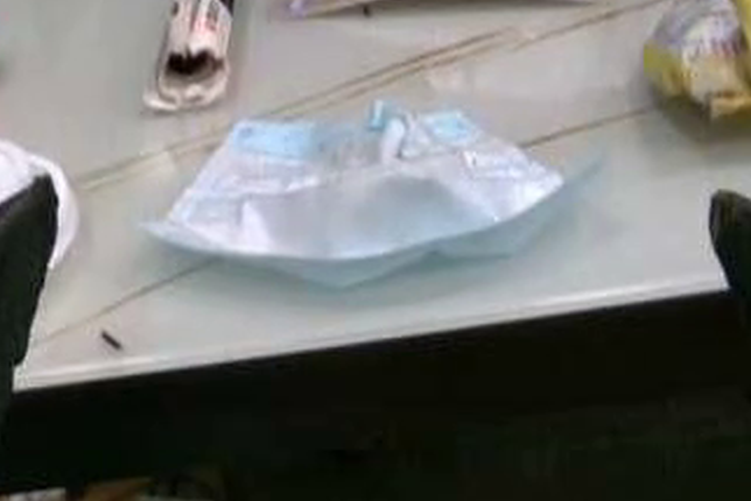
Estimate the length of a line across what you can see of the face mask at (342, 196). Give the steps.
Physical span ~ 17.2 cm
Edges: (147, 224), (595, 160)
Span in pixels = sqrt((595 - 147)**2 + (224 - 160)**2) = 453 px
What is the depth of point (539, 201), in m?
0.255
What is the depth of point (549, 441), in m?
1.085
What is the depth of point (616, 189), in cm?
27.9
